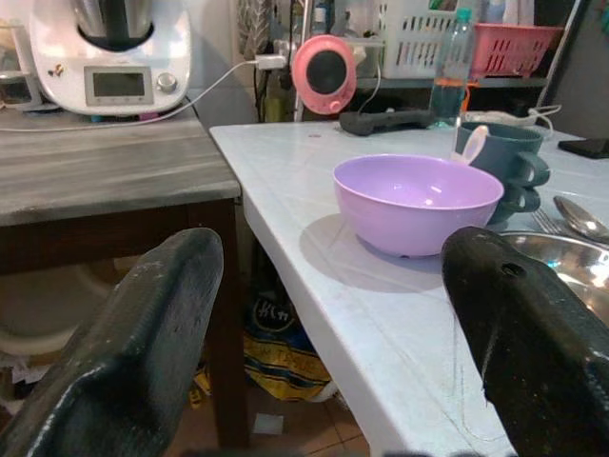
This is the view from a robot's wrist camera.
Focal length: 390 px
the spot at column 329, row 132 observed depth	28.7 in
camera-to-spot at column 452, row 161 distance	14.7 in
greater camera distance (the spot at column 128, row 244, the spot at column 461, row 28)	the spot at column 461, row 28
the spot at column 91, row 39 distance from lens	28.7 in
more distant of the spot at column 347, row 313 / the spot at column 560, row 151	the spot at column 560, row 151
